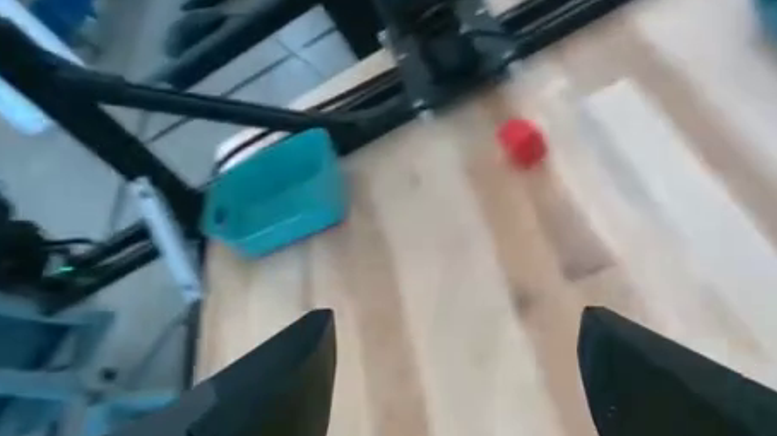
> Please state how far the teal bin at <279, 195> has to travel left/right, up/down and forward/back, in directions relative to the camera, to get to the red block at <522, 142>. [centimetres]
25.8 cm to the right; 3.2 cm up; 18.6 cm back
> Does the teal bin at <279, 195> measure under 8 cm across?
No
